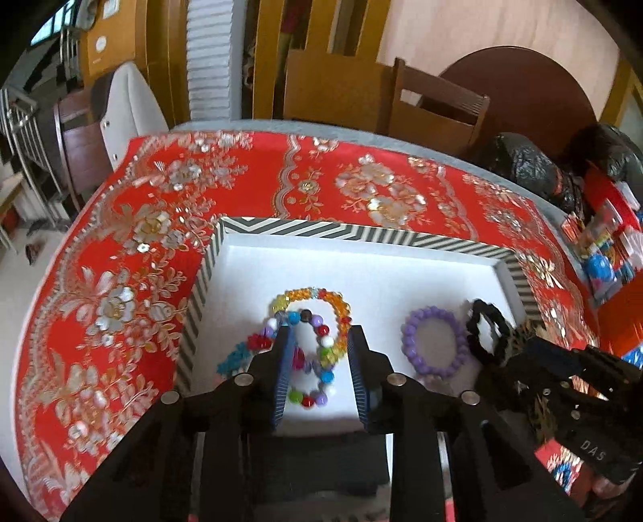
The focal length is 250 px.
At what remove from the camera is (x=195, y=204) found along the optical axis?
0.843ft

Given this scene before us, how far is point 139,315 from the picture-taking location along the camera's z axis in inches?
6.77

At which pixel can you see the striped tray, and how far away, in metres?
[361, 235], 0.223 metres

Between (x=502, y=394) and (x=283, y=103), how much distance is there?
1.045 meters

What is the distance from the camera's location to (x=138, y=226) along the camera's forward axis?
8.92 inches

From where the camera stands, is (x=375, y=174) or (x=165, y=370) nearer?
(x=165, y=370)

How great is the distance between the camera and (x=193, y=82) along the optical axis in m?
0.655

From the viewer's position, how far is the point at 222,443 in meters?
0.050

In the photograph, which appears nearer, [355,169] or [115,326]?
[115,326]

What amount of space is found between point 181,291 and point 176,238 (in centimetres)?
6.8

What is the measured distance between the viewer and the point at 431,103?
0.785 metres

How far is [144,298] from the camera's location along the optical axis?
7.17 inches

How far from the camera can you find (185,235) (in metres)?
0.230

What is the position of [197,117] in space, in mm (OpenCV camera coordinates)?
(-519, -634, 787)

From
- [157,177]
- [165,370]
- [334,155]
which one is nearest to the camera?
[165,370]

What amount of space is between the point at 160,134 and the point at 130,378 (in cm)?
40.2

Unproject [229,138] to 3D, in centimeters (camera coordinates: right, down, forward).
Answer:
(-14.9, -21.2, 33.9)

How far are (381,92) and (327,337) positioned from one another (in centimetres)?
83.1
